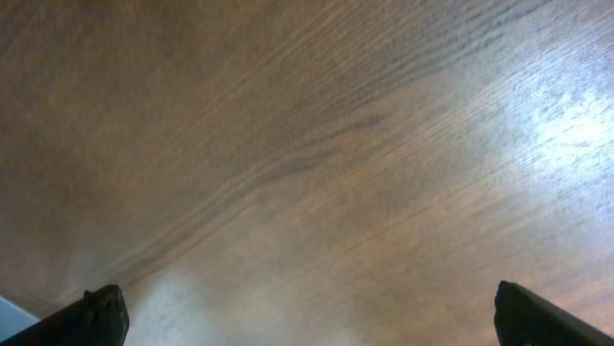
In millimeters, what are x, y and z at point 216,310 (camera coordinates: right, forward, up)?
(-79, 317, -119)

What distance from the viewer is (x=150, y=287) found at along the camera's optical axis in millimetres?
306

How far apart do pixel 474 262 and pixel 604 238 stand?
0.090 metres

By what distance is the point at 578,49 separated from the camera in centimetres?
19.8

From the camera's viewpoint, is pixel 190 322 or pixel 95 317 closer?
pixel 95 317

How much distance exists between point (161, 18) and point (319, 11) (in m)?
0.086

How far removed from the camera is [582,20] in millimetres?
190

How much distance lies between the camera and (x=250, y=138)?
231mm

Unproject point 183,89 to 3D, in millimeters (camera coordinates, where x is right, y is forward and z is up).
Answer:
(-73, 216, 49)

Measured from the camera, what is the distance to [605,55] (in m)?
0.199

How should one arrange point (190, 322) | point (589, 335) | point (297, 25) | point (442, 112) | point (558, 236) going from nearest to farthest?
point (589, 335) → point (297, 25) → point (442, 112) → point (558, 236) → point (190, 322)

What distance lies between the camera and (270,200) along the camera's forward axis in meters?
0.255

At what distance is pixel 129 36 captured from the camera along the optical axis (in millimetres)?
201

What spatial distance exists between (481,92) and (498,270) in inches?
5.84

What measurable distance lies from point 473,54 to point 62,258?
0.331 metres

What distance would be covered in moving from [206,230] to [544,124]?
0.769 ft

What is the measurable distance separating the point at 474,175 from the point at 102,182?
0.252 m

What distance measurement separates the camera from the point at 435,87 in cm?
21.1

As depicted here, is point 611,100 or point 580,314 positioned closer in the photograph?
point 611,100

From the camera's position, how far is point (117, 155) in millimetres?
241

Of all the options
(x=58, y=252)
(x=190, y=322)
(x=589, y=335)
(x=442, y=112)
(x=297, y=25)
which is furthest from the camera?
(x=190, y=322)

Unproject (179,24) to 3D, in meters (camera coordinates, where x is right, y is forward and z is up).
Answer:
(-0.070, 0.197, 0.081)

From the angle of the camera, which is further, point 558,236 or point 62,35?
point 558,236
